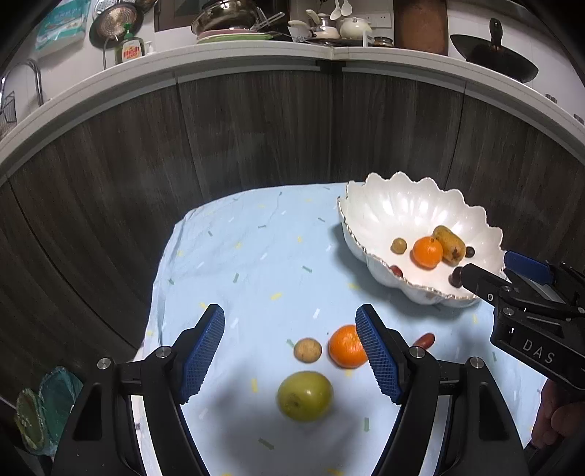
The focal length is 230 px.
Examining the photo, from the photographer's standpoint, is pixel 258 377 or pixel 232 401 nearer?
pixel 232 401

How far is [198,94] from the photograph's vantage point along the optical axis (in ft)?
1.130

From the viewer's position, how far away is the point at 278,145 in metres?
0.550

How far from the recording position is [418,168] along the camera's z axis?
0.483m

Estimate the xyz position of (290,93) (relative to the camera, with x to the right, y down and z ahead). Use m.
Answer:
(0.002, -0.397, 0.476)

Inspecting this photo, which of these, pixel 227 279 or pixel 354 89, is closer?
pixel 227 279

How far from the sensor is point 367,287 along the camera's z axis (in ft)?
0.916

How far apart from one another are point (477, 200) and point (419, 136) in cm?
21.0

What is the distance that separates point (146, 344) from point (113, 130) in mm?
365

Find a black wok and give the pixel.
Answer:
(494, 53)

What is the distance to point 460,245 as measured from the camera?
10.34 inches

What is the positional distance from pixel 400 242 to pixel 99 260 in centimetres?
58.6

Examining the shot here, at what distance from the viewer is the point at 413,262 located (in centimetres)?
29.4

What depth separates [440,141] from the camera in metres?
0.396

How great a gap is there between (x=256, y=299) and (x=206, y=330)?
7.24 inches

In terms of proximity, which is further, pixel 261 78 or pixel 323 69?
pixel 323 69

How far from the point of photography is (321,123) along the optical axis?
599mm

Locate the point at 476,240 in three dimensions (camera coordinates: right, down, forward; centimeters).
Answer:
(32.1, -1.3, 28.6)
